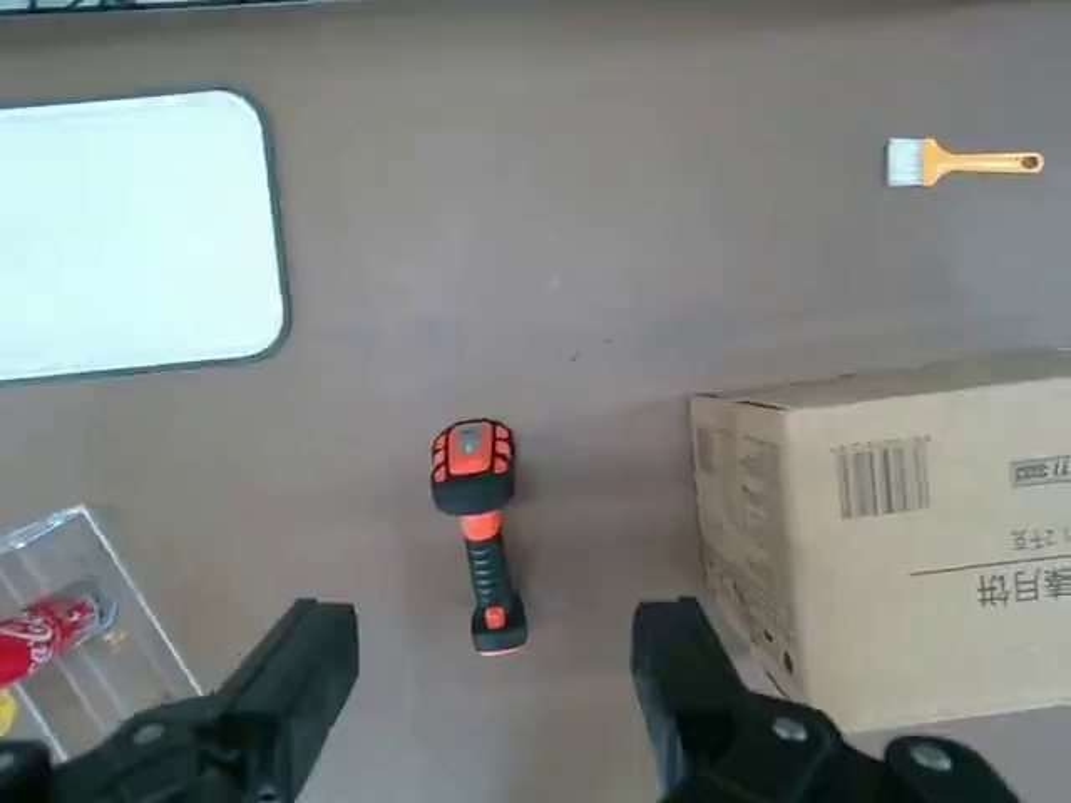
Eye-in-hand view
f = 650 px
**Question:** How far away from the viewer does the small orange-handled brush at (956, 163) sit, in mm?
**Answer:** 599 mm.

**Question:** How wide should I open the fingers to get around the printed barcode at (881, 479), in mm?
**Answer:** 52 mm.

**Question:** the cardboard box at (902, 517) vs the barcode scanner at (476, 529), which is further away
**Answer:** The barcode scanner.

